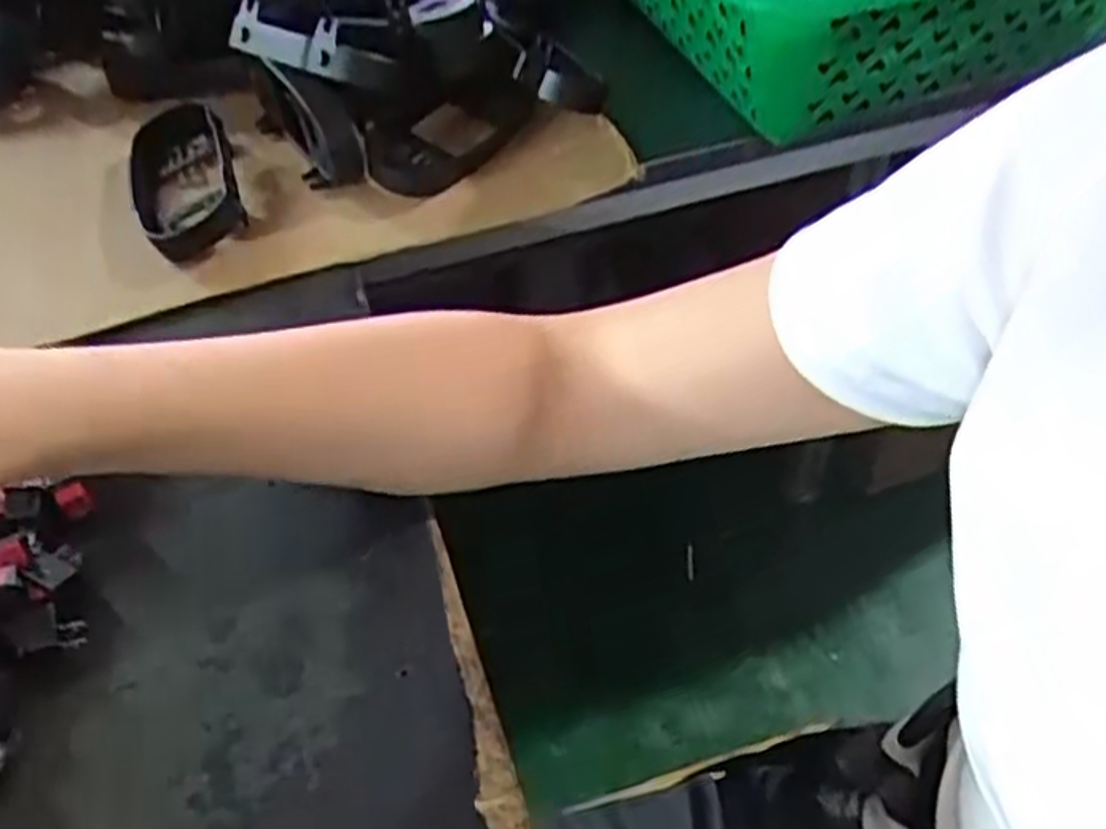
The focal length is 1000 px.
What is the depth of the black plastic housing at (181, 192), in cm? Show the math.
Edge pixels: (166, 109), (200, 254)
True span ≈ 7.6 cm
Span in pixels = √((200 − 166)² + (254 − 109)²) = 149 px
Depth = focal length × true span / span in pixels = 1000 × 7.6 / 149 = 51.0 cm
